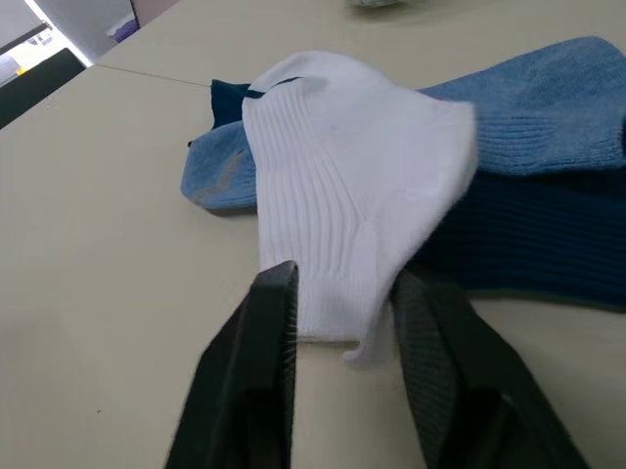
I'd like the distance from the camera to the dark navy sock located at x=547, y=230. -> 4 in
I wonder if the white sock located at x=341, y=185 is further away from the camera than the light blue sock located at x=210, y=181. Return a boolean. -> false
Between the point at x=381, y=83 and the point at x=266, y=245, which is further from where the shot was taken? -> the point at x=381, y=83
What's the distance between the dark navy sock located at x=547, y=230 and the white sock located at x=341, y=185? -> 3 in
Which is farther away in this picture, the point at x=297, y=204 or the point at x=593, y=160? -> the point at x=297, y=204
